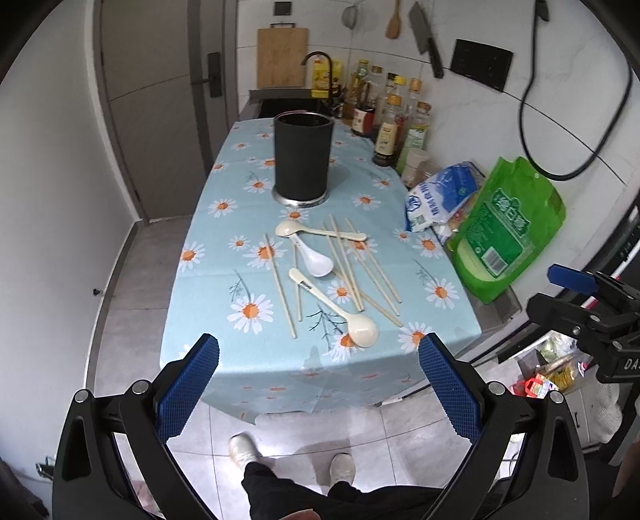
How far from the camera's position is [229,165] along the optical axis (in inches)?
22.08

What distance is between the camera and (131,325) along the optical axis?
112.2 centimetres

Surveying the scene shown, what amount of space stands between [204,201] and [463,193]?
498mm

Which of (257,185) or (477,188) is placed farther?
(257,185)

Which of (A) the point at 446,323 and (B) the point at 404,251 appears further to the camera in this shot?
(B) the point at 404,251

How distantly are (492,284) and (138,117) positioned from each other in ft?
5.946

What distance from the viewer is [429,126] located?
0.504 m

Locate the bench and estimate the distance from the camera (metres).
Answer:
(208,280), 0.343 metres

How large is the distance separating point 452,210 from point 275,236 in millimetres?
319

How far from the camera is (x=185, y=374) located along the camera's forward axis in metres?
0.075

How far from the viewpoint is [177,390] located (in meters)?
0.068

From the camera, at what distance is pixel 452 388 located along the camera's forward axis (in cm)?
7.6

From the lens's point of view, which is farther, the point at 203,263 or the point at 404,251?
the point at 404,251

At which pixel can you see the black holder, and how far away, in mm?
(303, 156), 389 mm

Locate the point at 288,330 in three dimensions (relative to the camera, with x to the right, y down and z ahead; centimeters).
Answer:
(-4.2, 8.0, 30.9)

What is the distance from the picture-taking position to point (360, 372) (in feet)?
1.088

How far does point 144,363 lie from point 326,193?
127.7 cm

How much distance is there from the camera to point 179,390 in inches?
2.73

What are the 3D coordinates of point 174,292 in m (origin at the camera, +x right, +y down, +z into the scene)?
(-0.222, 0.037, 0.324)
